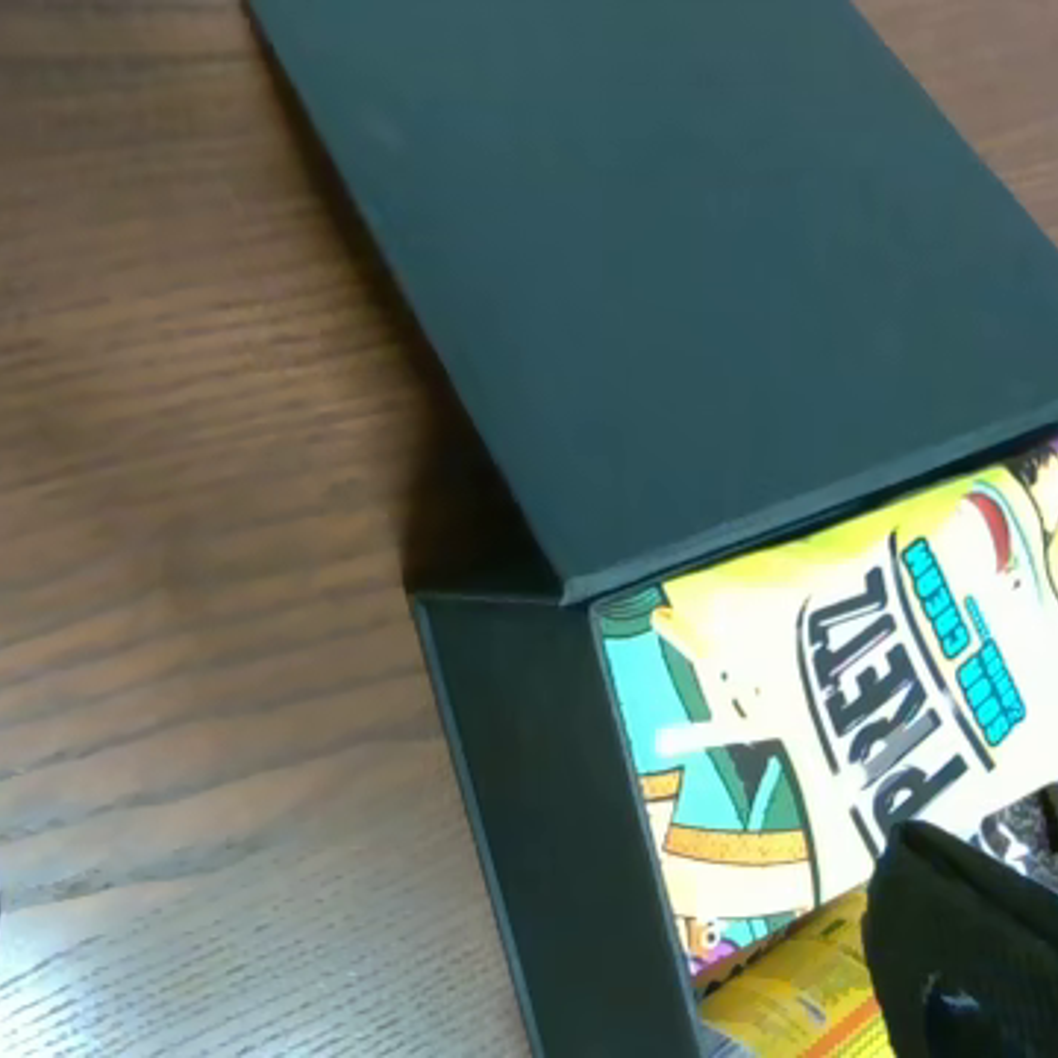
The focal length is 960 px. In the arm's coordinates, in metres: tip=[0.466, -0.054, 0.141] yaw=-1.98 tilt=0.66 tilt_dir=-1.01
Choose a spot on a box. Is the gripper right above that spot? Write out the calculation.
Box: at (762, 321)
Spot straight below the gripper: (172, 707)
Offset right in the picture ≈ 0.124 m
Offset up in the picture ≈ 0.092 m
Picture right, in the arm's axes = (cos(yaw), sin(yaw)) = (cos(-1.98), sin(-1.98)) = (-0.398, -0.917)
Picture up, in the arm's axes = (-sin(yaw), cos(yaw)) = (0.917, -0.398)
Move = offset right × picture right + offset up × picture up = 0.124 × (-0.398, -0.917) + 0.092 × (0.917, -0.398) = (0.035, -0.150) m
New position = tip + move = (0.466, -0.054) + (0.035, -0.150) = (0.501, -0.204) m
Length of the move = √(0.035² + (-0.150)²) = 0.154 m
Lined up (within 0.02 m)? 0.154 ≥ 0.02, so no
